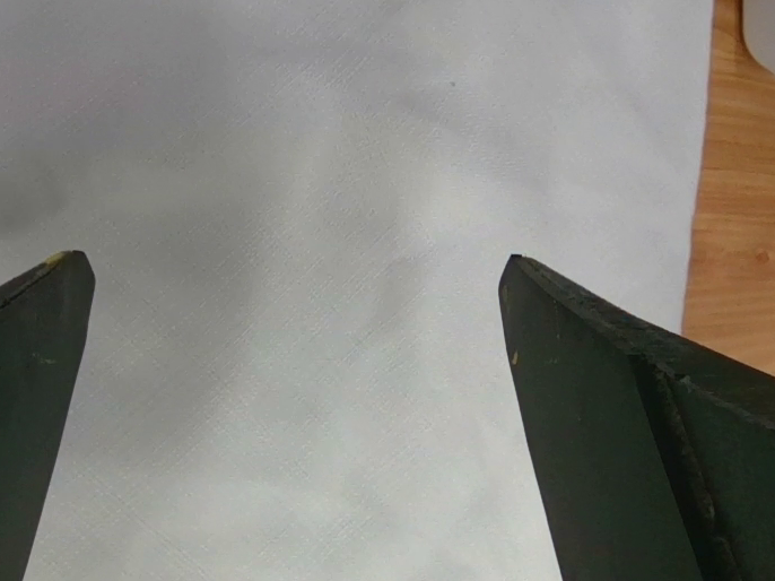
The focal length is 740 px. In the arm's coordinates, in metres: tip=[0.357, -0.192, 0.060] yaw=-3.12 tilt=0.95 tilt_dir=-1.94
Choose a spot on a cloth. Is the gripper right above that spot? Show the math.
Cloth: pixel (194, 42)
Going straight down, the gripper lands at: (207, 251)
Gap right in the image ~ -0.006 m
Gap up in the image ~ 0.053 m
Image right, in the arm's axes = (cos(yaw), sin(yaw)) = (cos(-3.12), sin(-3.12)) = (-1.000, -0.022)
Image up, in the arm's axes = (-sin(yaw), cos(yaw)) = (0.022, -1.000)
Move = gap right * image right + gap up * image up = -0.006 * (-1.000, -0.022) + 0.053 * (0.022, -1.000) = (0.007, -0.053) m
Target = tip + move = (0.357, -0.192) + (0.007, -0.053) = (0.364, -0.245) m
Distance to move = sqrt(0.007**2 + (-0.053)**2) = 0.053 m
Lined up (within 0.02 m)? 0.053 >= 0.02, so no
